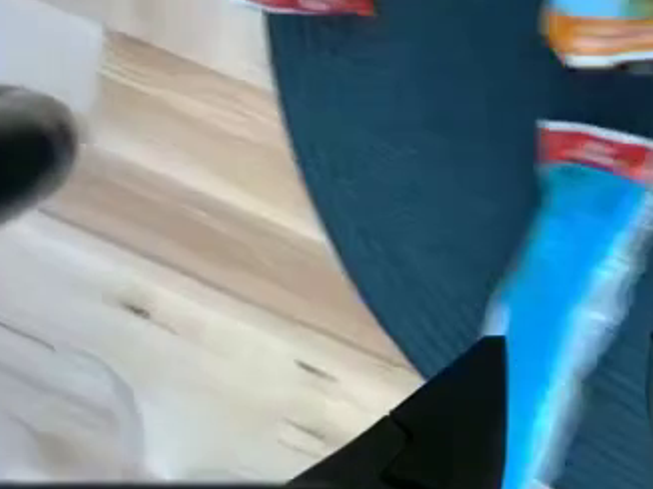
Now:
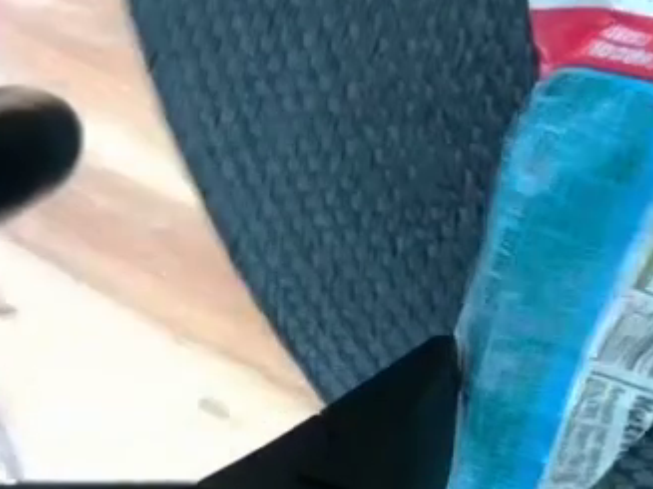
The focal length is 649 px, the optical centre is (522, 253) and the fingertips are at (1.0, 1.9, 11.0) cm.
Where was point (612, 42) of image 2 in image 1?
[589, 150]
